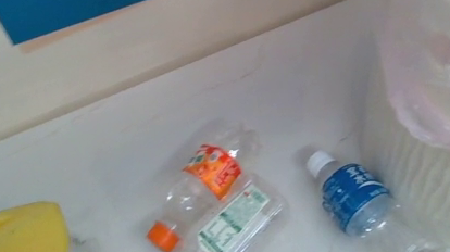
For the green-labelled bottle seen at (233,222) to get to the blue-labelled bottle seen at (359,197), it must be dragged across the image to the right.
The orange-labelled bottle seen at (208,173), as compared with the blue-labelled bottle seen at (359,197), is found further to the left in the image.
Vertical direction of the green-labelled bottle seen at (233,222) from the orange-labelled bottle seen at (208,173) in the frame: down
